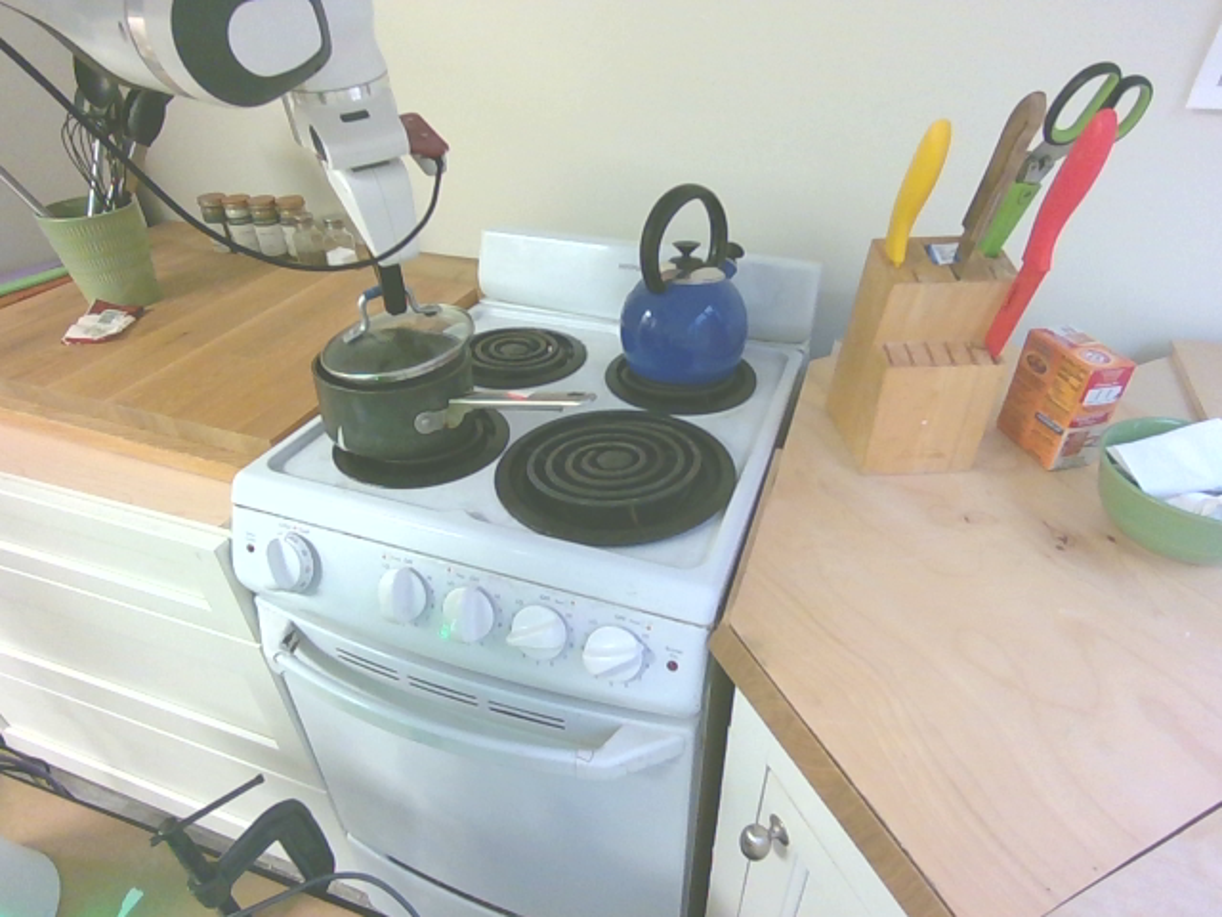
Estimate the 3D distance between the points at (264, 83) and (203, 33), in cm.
4.3
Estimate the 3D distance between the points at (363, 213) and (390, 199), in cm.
2.3
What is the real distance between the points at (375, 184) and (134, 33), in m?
0.17
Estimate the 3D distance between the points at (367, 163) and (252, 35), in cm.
10.8
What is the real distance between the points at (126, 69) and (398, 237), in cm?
20.5
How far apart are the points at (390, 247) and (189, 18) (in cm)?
19.1
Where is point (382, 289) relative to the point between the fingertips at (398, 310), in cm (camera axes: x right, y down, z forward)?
-0.5, -1.3, -3.4
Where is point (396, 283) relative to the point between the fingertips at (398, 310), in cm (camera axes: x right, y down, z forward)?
0.7, -1.9, -3.2
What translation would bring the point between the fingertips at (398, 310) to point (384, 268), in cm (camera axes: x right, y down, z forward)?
0.2, -2.9, -5.0
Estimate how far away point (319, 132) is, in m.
0.56
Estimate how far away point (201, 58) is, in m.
0.47
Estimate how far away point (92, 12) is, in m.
0.49
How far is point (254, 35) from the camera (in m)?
0.48
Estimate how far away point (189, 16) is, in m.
0.45
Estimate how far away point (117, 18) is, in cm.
47.9
